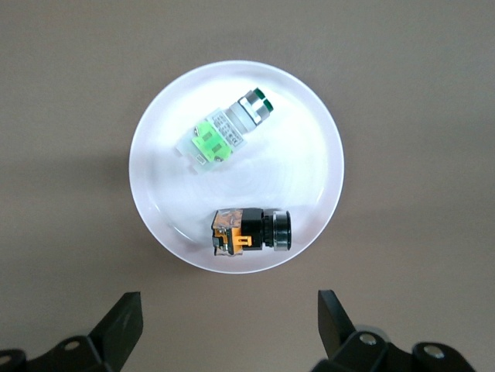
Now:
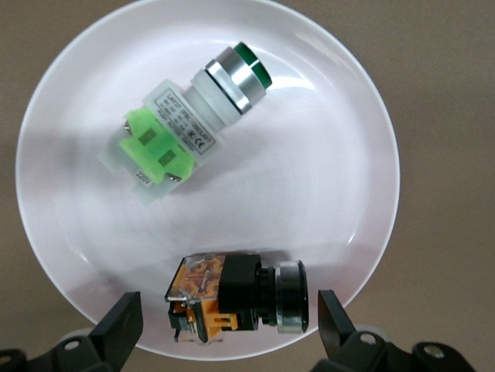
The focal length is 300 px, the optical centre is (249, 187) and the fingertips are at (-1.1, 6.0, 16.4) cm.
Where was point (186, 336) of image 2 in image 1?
[221, 252]
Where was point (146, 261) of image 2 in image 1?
[194, 213]
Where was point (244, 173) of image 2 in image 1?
[255, 160]
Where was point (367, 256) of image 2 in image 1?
[325, 213]
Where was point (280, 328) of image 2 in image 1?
[275, 248]
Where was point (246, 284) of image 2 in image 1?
[257, 220]
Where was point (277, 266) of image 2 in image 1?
[274, 213]
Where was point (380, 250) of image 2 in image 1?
[332, 209]
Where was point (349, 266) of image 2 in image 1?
[314, 220]
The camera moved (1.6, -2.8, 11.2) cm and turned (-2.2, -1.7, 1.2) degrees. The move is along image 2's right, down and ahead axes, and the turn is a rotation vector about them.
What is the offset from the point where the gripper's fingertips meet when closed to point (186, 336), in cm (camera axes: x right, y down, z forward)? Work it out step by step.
Same point in image 1: (221, 252)
Lens distortion: small
Corrected for the turn = (221, 252) rotated by (2.2, 1.7, -1.2) degrees = (231, 240)
Parallax in y = 240 - 336 = -96 px
Pixels from centre = 240 - 187 = 53 px
Depth = (focal length * move down - pixels from centre * move ahead) / parallax = (300 * (-2.8) - 53 * 11.2) / (-96) = (-840 - 593.6) / (-96) = -1433.6 / (-96) = 14.9 cm
Right of the camera = (x - centre x) * depth / focal length = (186 - 249) * 14.9 / 300 = -3.1 cm
Down from the camera = (y - centre y) * depth / focal length = (336 - 187) * 14.9 / 300 = 7.4 cm
Offset = (right, down, depth) - fingertips = (-3.1, 7.4, 14.9) - (-1.1, 6.0, 16.4) = (-2.0, 1.4, -1.5) cm
Would the fingertips close on that exact spot? maybe
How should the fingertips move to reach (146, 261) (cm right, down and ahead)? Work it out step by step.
Same point in image 1: (194, 213)
Lens distortion: small
Corrected for the turn = (194, 213) rotated by (2.2, 1.7, -1.2) degrees = (204, 202)
Parallax in y = 202 - 261 = -59 px
Pixels from centre = 202 - 187 = 15 px
Depth = (focal length * move down - pixels from centre * move ahead) / parallax = (300 * (-2.8) - 15 * 11.2) / (-59) = (-840 - 168) / (-59) = -1008 / (-59) = 17.1 cm
Right of the camera = (x - centre x) * depth / focal length = (146 - 249) * 17.1 / 300 = -5.9 cm
Down from the camera = (y - centre y) * depth / focal length = (261 - 187) * 17.1 / 300 = 4.2 cm
Offset = (right, down, depth) - fingertips = (-5.9, 4.2, 17.1) - (-1.1, 6.0, 16.4) = (-4.8, -1.8, 0.7) cm
Would the fingertips close on that exact spot? maybe
